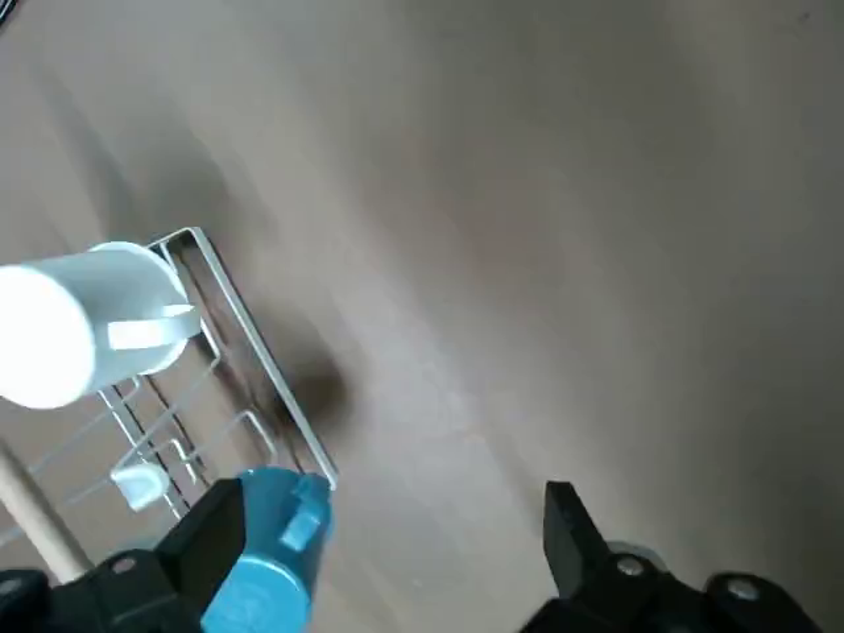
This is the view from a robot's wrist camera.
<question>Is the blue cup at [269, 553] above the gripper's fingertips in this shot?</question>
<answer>no</answer>
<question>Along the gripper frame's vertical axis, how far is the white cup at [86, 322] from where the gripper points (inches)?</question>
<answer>up 1.7 inches</answer>
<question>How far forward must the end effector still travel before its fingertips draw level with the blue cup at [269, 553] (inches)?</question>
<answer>3.2 inches</answer>
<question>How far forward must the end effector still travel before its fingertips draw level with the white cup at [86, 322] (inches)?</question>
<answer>2.7 inches</answer>
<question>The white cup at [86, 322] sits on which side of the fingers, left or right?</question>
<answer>left</answer>
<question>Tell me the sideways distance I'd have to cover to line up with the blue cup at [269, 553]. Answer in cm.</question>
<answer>left 6.8 centimeters</answer>
